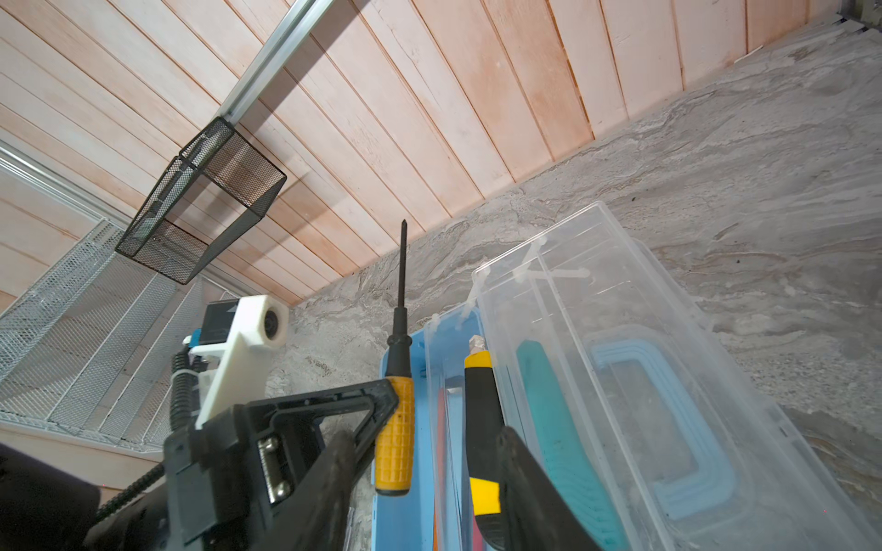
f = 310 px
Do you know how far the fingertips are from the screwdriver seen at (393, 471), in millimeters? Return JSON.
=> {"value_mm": 82}
